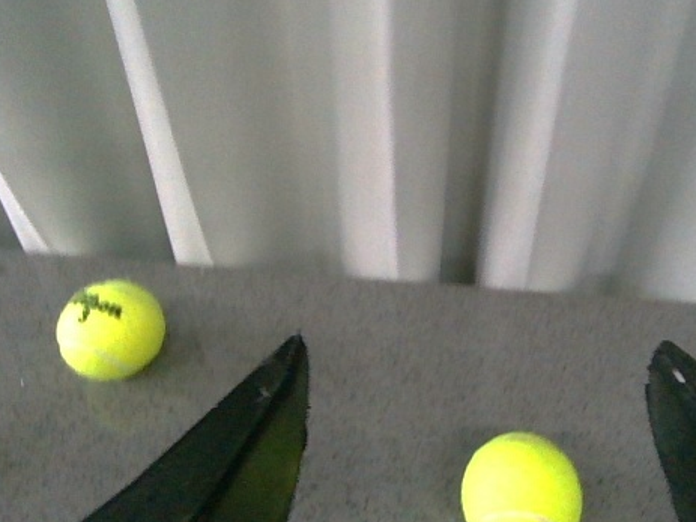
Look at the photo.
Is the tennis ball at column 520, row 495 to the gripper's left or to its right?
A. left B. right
B
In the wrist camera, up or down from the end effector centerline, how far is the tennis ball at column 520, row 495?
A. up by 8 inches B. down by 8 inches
B
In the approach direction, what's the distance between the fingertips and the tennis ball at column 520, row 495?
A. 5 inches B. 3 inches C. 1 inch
A
